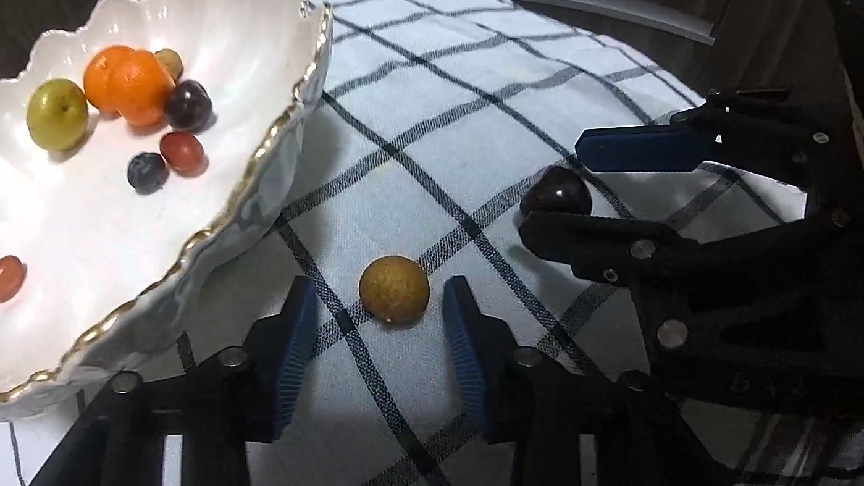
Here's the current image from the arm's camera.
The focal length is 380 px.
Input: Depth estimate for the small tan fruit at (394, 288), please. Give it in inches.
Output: About 4.5 inches.
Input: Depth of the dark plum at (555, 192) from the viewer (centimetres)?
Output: That's 12.6 centimetres.
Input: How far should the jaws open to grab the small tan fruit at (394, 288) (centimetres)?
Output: Something like 2.3 centimetres.
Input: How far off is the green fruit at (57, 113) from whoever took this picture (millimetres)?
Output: Around 168 millimetres.
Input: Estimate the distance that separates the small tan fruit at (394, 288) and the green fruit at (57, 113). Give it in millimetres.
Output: Around 223 millimetres, point to point.
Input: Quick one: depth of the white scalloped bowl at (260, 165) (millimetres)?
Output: I'd estimate 83 millimetres.
